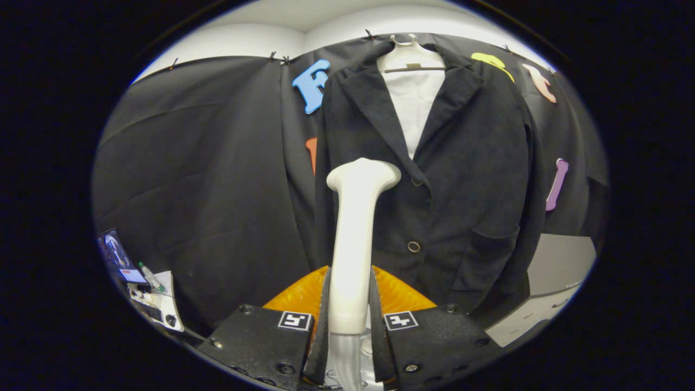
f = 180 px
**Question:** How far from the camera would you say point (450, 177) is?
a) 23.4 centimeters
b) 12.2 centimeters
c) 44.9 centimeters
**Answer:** a

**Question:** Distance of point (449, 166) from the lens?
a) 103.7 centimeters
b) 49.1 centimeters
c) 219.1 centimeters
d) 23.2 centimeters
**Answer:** d

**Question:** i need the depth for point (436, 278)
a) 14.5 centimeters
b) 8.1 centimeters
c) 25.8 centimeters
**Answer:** c

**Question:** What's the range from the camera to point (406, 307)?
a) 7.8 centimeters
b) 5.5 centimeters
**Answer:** a

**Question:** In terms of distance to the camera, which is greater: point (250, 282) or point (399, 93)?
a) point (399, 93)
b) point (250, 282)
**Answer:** b

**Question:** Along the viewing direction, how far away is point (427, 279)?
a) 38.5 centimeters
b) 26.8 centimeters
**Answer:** b

